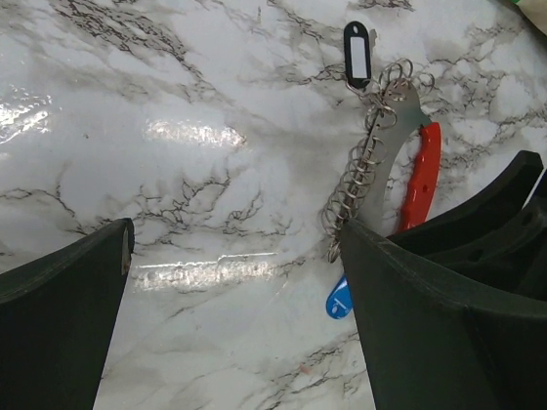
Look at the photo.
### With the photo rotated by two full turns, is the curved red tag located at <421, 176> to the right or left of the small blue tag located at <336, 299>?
right

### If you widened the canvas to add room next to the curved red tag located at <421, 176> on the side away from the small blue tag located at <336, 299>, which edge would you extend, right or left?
right

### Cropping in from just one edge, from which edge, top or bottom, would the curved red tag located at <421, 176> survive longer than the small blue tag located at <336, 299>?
bottom

